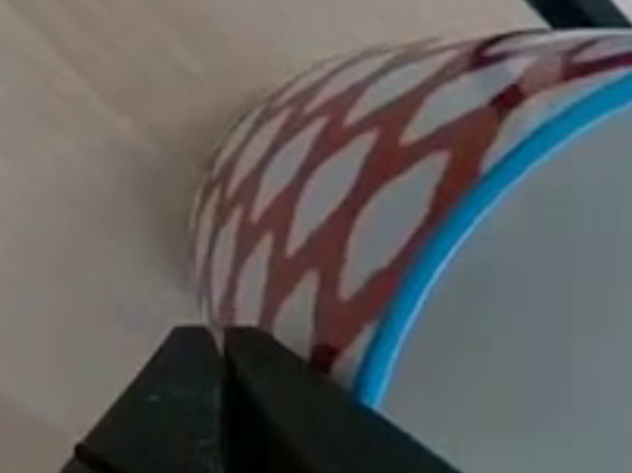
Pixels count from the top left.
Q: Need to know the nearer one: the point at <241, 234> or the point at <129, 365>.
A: The point at <241, 234>, I think.
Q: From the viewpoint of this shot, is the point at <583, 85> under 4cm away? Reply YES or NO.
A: NO
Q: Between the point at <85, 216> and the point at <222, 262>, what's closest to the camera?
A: The point at <222, 262> sits closer.
